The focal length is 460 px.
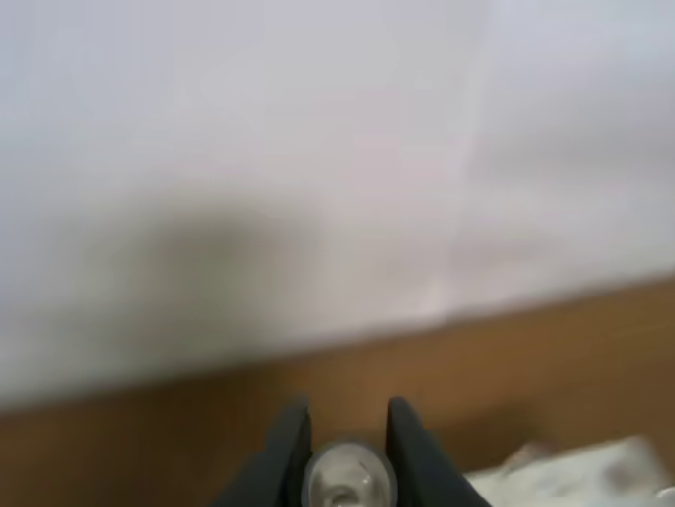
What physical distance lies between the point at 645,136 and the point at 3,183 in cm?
37.0

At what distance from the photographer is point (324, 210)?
0.279 m

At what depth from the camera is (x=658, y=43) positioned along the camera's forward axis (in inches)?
9.48

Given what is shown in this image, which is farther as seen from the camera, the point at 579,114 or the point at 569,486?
the point at 579,114

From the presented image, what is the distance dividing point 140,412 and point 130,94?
257mm

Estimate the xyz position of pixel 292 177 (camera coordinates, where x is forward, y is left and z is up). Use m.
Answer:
(0.257, 0.025, 0.042)

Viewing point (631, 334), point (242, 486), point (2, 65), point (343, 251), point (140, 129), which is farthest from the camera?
point (631, 334)

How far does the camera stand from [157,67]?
19.8cm

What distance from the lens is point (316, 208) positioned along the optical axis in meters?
0.278

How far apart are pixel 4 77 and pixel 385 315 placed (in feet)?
0.932

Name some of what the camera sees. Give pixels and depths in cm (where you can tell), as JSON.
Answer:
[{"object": "clear test tube", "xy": [348, 477]}, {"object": "rack", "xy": [582, 473], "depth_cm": 23.6}]

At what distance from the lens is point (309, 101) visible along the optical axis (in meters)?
0.225

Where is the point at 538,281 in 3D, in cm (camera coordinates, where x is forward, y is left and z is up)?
(38.9, -17.3, -2.4)

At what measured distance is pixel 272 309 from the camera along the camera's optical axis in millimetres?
339

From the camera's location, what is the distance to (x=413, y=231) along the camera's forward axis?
311mm

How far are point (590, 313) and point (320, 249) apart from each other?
0.883 ft

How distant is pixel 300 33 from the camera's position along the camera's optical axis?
200 millimetres
